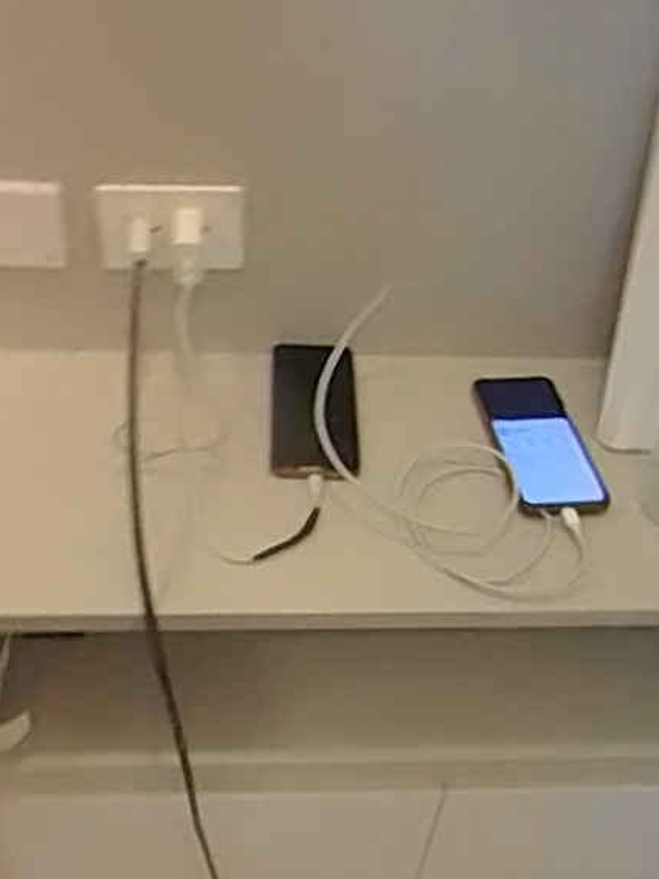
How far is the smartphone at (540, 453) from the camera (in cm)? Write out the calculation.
Opposite edges: (519, 377), (579, 513)
Physical size across the view ≈ 12.9 cm
Apparent size = √((579 − 519)² + (513 − 377)²) = 149 px
Focal length ≈ 990 px
Depth = focal length × physical size ÷ apparent size = 990 × 12.9 ÷ 149 = 85.7 cm
